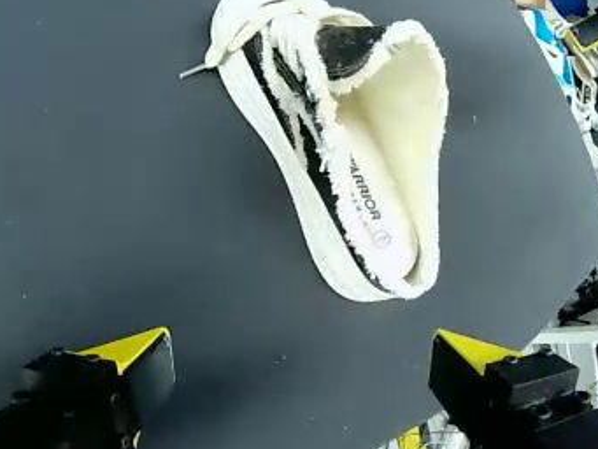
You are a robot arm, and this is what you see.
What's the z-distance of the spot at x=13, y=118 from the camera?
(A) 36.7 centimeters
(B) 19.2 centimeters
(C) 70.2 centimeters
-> B
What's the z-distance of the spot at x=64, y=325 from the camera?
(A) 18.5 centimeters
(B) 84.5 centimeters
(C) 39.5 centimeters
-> A
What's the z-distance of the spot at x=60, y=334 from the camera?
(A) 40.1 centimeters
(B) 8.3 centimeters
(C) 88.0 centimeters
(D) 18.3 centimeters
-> D
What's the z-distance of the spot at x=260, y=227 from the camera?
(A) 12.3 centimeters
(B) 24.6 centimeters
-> B
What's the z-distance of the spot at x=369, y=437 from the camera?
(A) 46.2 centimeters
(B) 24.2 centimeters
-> B
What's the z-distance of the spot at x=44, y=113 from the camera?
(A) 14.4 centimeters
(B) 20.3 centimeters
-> B
